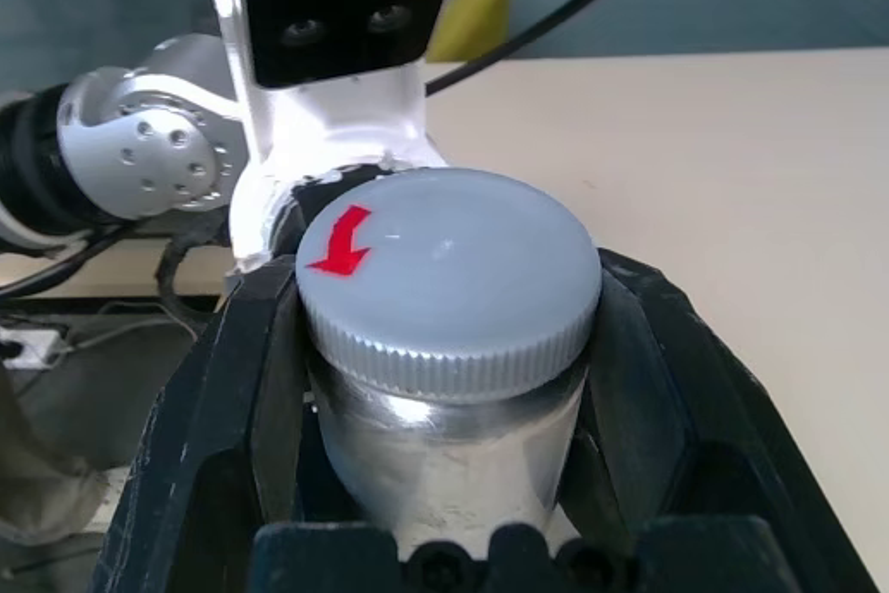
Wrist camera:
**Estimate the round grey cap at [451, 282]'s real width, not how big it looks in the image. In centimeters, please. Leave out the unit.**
5.1

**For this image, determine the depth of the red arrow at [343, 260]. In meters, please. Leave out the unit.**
0.119

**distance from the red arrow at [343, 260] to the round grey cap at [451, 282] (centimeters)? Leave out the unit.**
2.0

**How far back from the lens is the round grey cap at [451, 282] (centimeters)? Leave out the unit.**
11.4

